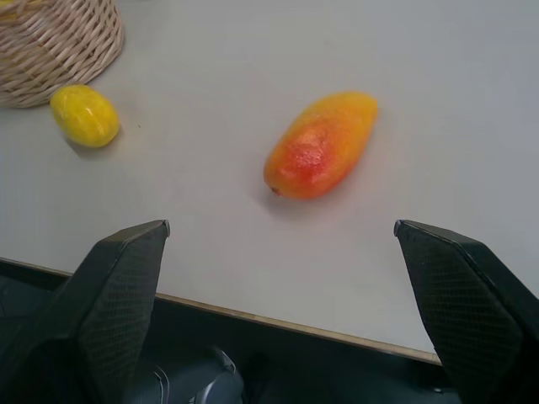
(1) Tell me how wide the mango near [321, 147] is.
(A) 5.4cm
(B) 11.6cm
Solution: (A)
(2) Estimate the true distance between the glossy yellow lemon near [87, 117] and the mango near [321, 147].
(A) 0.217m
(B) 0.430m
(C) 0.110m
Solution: (A)
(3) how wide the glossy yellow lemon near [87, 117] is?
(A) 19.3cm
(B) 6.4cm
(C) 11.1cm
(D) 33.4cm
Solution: (B)
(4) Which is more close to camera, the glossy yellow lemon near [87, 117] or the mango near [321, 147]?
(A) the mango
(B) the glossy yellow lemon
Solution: (A)
